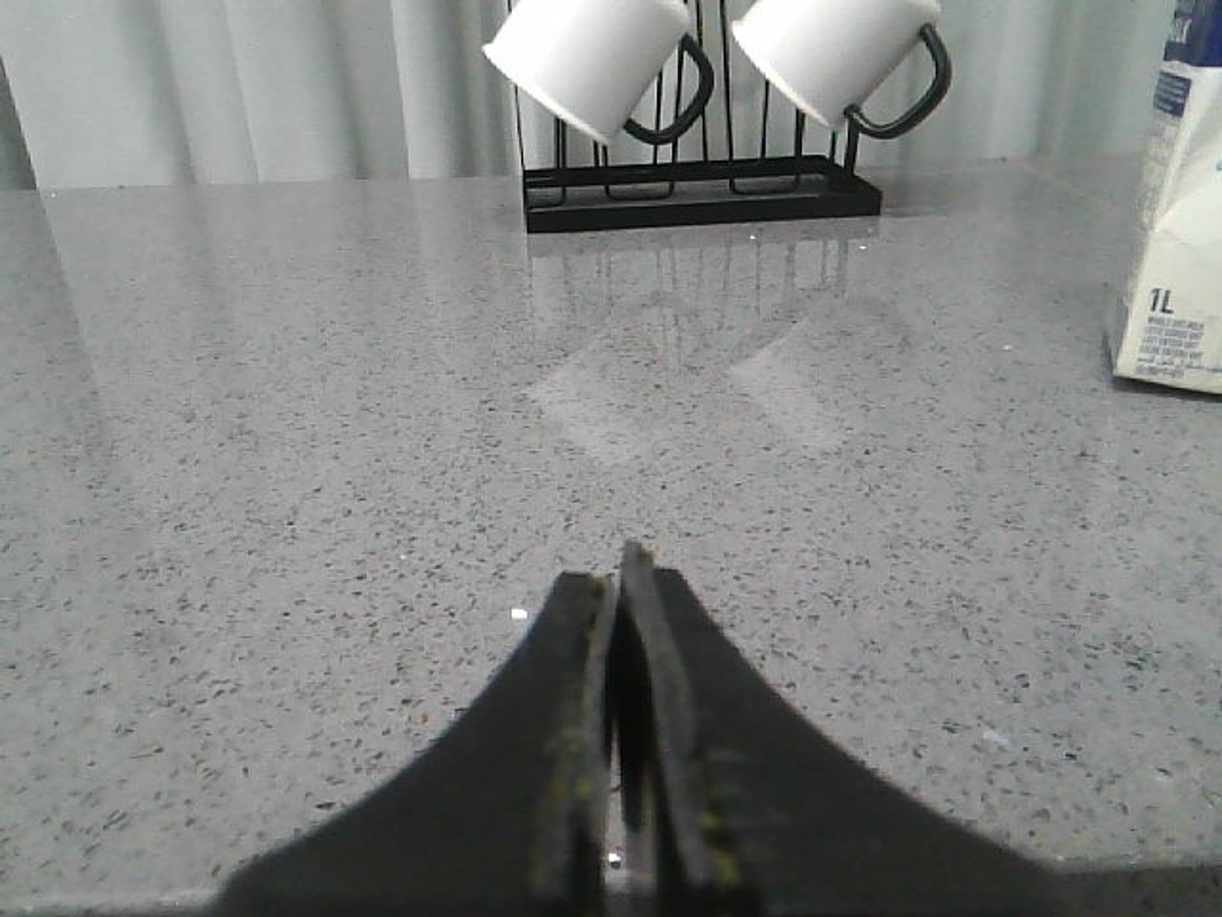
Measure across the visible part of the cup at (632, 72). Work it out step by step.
Real size ≈ 12.2 cm
Edges: (505, 72), (713, 72)
Size in pixels = 713 − 505 = 208 px
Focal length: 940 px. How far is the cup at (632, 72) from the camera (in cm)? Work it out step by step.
Distance from the camera = focal length × real size / size in pixels = 940 × 12.2 / 208 = 55.1 cm
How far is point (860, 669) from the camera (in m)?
0.22
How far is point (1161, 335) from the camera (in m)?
0.34
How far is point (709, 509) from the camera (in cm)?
28.3
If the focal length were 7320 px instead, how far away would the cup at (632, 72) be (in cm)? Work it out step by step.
Distance from the camera = focal length × real size / size in pixels = 7320 × 12.2 / 208 = 429.3 cm
